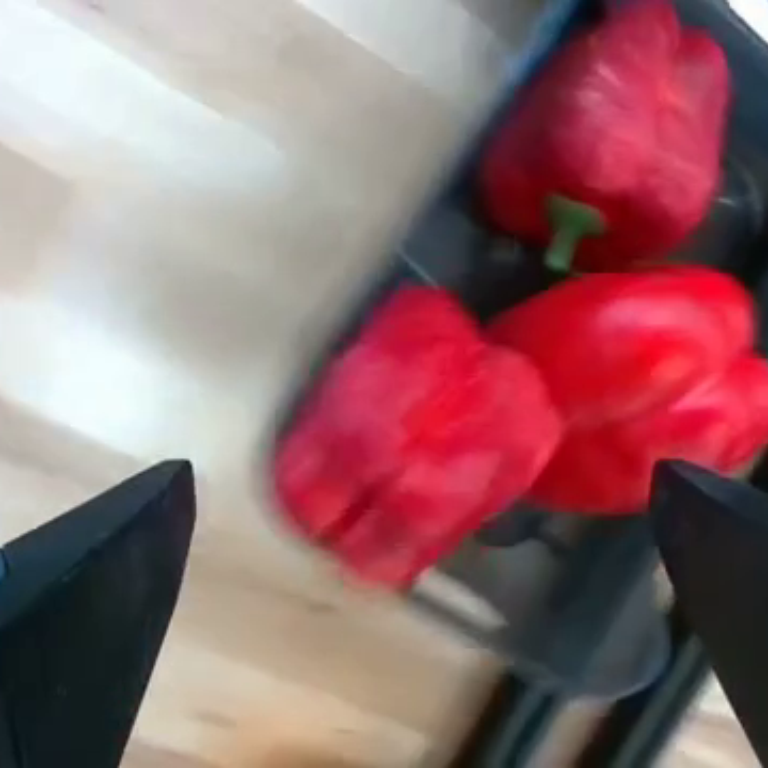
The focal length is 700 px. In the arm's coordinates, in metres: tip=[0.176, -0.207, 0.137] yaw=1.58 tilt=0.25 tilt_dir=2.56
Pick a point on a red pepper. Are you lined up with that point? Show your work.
Red pepper: pixel (606, 141)
Where the gripper would land: (376, 415)
Gap right in the image ≈ 0.068 m
Gap up in the image ≈ 0.073 m
Image right, in the arm's axes = (cos(yaw), sin(yaw)) = (cos(1.58), sin(1.58)) = (-0.009, 1.000)
Image up, in the arm's axes = (-sin(yaw), cos(yaw)) = (-1.000, -0.009)
Move = gap right · image right + gap up · image up = 0.068 · (-0.009, 1.000) + 0.073 · (-1.000, -0.009) = (-0.074, 0.067) m
Target = tip + move = (0.176, -0.207) + (-0.074, 0.067) = (0.102, -0.140) m
Length of the move = √((-0.074)² + 0.067²) = 0.100 m
Lined up (within 0.02 m)? 0.100 ≥ 0.02, so no
